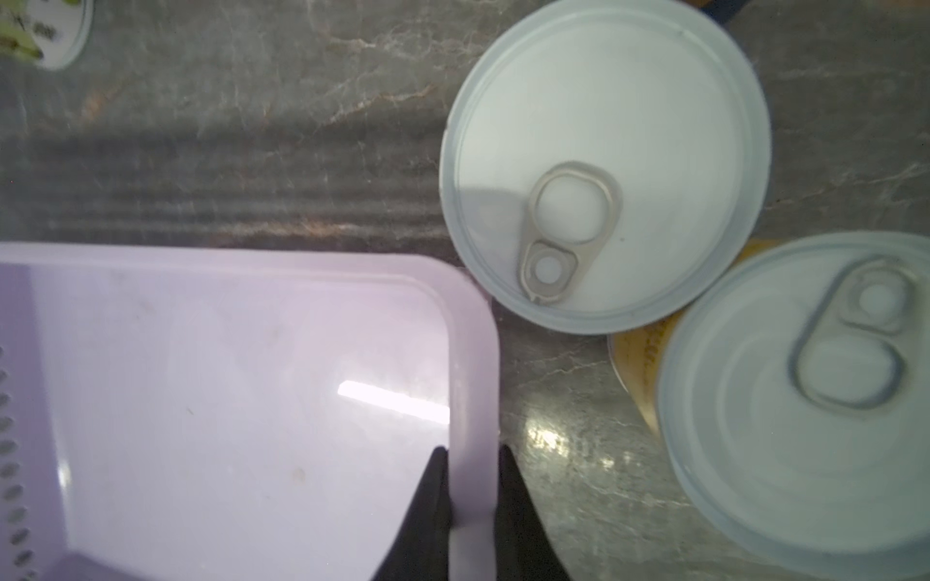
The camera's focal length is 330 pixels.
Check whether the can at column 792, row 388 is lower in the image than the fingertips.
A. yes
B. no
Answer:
B.
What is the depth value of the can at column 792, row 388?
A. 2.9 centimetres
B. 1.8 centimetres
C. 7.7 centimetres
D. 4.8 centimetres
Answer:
C.
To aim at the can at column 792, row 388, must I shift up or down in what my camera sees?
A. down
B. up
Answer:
B.
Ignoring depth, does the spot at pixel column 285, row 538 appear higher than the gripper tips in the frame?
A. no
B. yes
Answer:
A.
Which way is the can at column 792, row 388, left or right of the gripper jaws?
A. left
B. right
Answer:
B.
